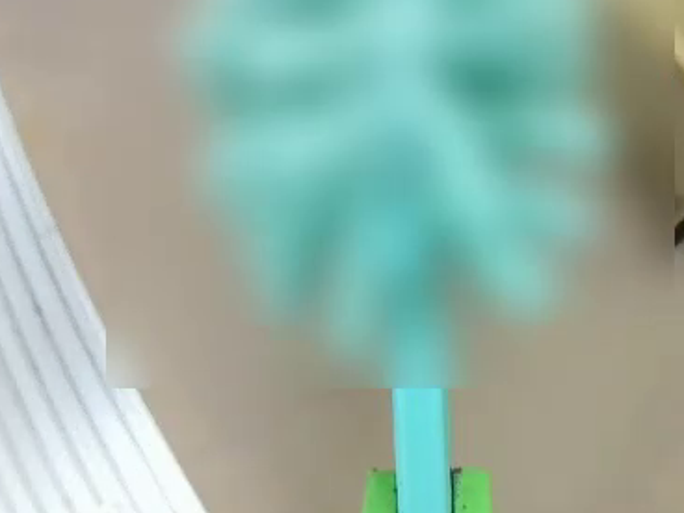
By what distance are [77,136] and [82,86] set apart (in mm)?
57

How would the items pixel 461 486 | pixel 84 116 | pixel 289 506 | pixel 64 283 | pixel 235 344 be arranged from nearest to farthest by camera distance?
pixel 461 486, pixel 289 506, pixel 235 344, pixel 84 116, pixel 64 283

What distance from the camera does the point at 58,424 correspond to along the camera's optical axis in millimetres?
613

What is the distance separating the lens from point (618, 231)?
53.9 cm

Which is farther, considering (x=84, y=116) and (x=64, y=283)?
(x=64, y=283)

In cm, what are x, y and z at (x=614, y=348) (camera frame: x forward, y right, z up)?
(49.9, 21.5, -7.0)

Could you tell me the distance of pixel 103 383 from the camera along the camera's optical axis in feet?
2.06

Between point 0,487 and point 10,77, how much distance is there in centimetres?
40.3

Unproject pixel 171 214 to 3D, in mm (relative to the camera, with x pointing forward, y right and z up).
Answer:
(541, -140, 36)

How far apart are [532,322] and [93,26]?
19.86 inches

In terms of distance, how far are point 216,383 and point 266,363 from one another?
41 mm

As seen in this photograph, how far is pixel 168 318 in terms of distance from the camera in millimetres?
507

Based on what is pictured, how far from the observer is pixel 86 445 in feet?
1.98

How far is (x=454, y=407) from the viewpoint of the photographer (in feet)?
1.58

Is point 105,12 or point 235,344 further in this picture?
point 105,12

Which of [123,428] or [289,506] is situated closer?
[289,506]

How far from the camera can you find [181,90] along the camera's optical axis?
1.937ft

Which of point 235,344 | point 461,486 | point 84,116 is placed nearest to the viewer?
point 461,486

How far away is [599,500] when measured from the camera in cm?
45.3

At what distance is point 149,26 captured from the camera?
0.62 m

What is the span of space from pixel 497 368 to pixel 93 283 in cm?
32.5

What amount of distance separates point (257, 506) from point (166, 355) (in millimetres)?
132

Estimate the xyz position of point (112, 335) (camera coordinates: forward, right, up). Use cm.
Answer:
(50.1, -17.9, -5.7)
